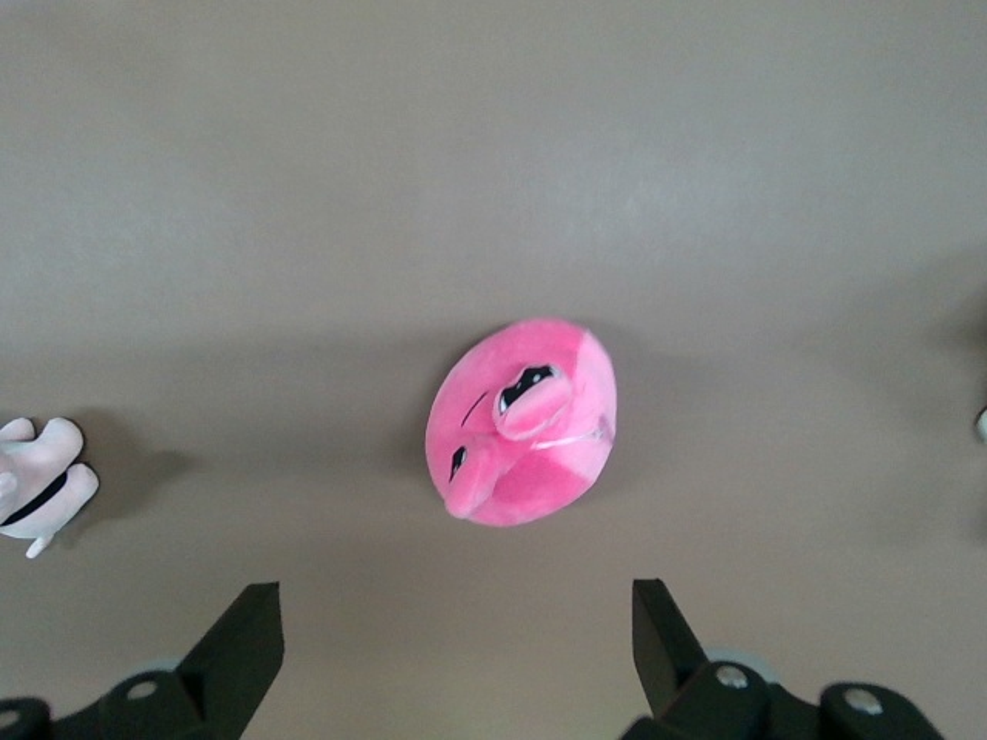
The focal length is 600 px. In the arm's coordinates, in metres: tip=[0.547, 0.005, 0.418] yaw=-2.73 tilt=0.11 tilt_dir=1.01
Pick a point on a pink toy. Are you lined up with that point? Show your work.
Pink toy: pixel (522, 420)
Spot straight below the gripper: (512, 388)
Offset right in the image ≈ 0.008 m
Offset up in the image ≈ -0.018 m
Image right, in the arm's axes = (cos(yaw), sin(yaw)) = (cos(-2.73), sin(-2.73)) = (-0.916, -0.400)
Image up, in the arm's axes = (-sin(yaw), cos(yaw)) = (0.400, -0.916)
Move = offset right × image right + offset up × image up = 0.008 × (-0.916, -0.400) + (-0.018) × (0.400, -0.916) = (-0.015, 0.013) m
New position = tip + move = (0.547, 0.005) + (-0.015, 0.013) = (0.532, 0.018) m
Length of the move = √((-0.015)² + 0.013²) = 0.01985 m
Lined up (within 0.02 m)? 0.01985 < 0.02, so yes
